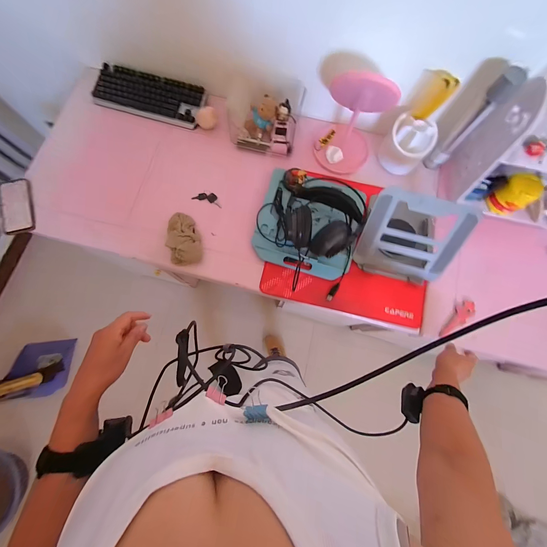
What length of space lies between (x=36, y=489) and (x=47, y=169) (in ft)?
2.567

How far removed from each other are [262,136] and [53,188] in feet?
2.034

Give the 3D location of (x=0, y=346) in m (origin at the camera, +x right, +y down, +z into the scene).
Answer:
(-1.464, 0.394, 1.371)

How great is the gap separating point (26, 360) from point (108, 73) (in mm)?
1307

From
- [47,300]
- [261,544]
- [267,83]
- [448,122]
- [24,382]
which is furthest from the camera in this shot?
[47,300]

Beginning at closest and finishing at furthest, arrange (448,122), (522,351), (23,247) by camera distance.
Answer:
(448,122), (522,351), (23,247)

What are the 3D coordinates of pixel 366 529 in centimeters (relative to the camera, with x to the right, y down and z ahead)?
(6.5, 17.9, 17.9)

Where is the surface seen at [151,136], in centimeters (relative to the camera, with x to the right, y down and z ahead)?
(-38.0, -42.8, 79.7)

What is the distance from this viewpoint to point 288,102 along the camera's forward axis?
0.723 m

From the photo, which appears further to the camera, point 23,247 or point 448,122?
point 23,247

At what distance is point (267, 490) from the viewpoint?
193 millimetres

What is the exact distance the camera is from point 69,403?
1.089ft

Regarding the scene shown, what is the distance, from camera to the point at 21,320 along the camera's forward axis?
4.707ft

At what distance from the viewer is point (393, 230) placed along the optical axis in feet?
2.529

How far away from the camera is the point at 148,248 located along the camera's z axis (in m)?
1.075

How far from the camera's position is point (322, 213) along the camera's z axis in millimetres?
721

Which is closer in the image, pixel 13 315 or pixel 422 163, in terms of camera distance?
pixel 422 163

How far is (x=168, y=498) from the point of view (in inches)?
7.61

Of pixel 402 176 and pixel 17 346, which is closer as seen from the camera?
pixel 402 176

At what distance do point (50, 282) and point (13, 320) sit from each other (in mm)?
254

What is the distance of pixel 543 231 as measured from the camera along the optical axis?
0.773 metres

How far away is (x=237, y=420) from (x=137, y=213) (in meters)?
0.934

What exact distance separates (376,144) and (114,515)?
36.50 inches
